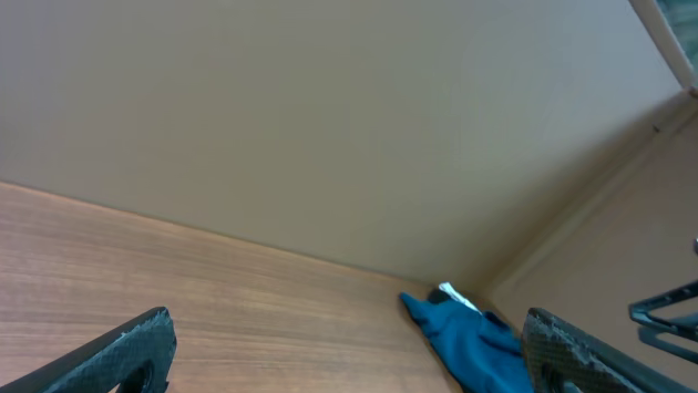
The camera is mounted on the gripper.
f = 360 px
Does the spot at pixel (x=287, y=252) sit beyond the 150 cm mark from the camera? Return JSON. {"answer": false}
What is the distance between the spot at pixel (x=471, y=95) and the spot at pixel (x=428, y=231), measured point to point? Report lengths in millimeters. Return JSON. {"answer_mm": 325}
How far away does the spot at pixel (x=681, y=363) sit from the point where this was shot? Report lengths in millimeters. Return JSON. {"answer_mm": 727}
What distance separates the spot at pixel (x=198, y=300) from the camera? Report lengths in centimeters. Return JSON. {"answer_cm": 48.8}
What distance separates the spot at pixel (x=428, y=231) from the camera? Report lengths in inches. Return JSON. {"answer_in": 33.5}
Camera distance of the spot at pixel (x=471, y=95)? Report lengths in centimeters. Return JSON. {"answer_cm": 68.6}
